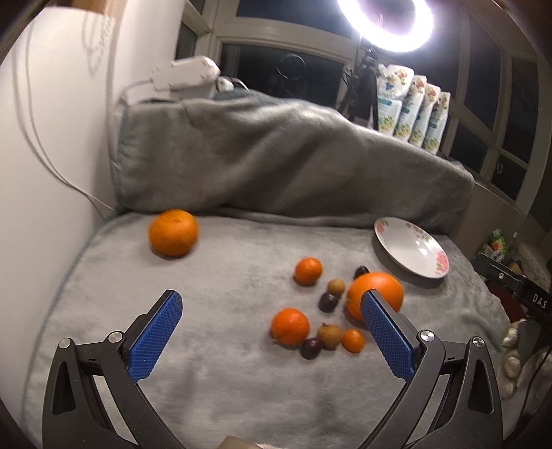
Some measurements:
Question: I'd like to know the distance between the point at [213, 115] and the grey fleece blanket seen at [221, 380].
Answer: about 32.9cm

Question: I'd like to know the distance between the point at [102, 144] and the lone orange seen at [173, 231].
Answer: about 23.5cm

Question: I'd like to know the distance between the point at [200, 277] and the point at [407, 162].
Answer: about 41.6cm

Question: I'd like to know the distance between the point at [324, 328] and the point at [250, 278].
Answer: about 11.5cm

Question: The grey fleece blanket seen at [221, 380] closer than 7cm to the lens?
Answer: no

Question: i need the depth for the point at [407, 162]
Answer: about 34.2cm

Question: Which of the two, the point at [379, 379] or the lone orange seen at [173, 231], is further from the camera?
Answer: the lone orange seen at [173, 231]

